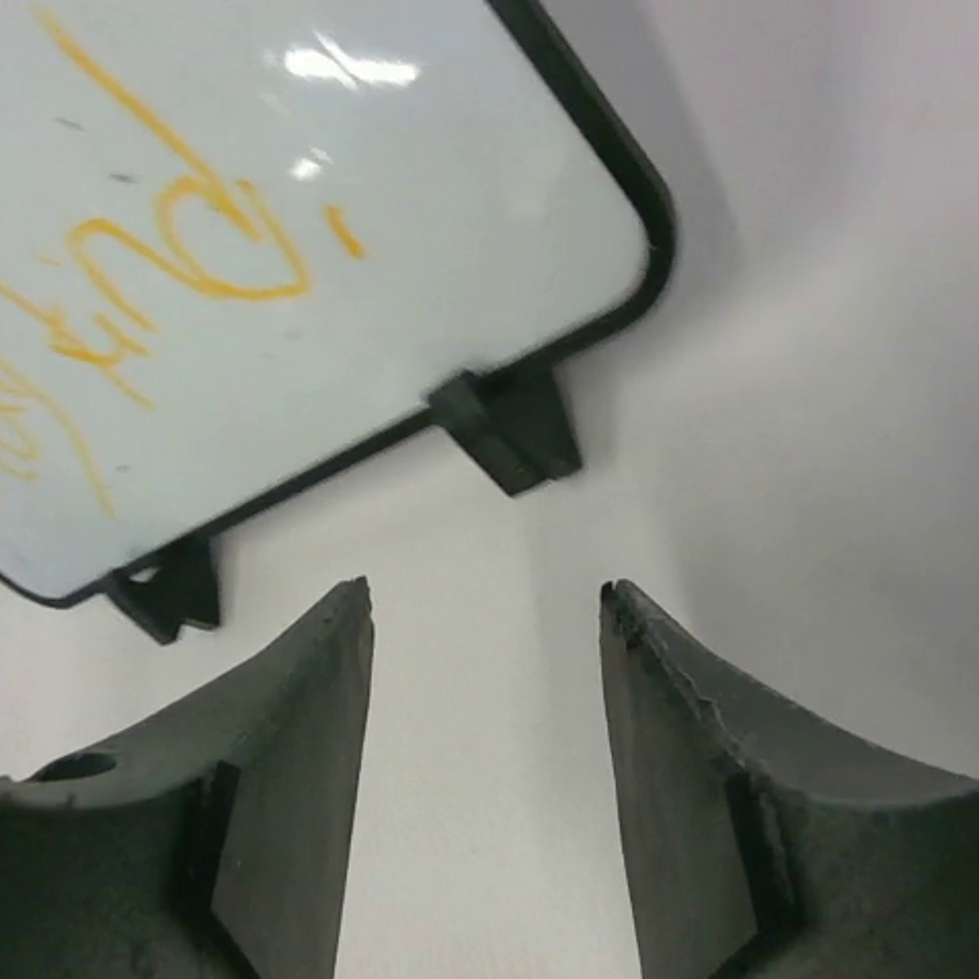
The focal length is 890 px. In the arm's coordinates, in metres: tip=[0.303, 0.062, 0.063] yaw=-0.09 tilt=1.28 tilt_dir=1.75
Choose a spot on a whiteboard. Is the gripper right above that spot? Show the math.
Whiteboard: at (97, 247)
Where the gripper would land: (646, 627)
Offset right in the image ≈ -0.079 m
Offset up in the image ≈ 0.081 m
Image right, in the arm's axes = (cos(yaw), sin(yaw)) = (cos(-0.09), sin(-0.09)) = (0.996, -0.090)
Image up, in the arm's axes = (-sin(yaw), cos(yaw)) = (0.090, 0.996)
Move = offset right · image right + offset up · image up = -0.079 · (0.996, -0.090) + 0.081 · (0.090, 0.996) = (-0.071, 0.088) m
New position = tip + move = (0.303, 0.062) + (-0.071, 0.088) = (0.232, 0.150) m
Distance to move = √((-0.071)² + 0.088²) = 0.113 m
Lined up (within 0.02 m)? 0.113 ≥ 0.02, so no
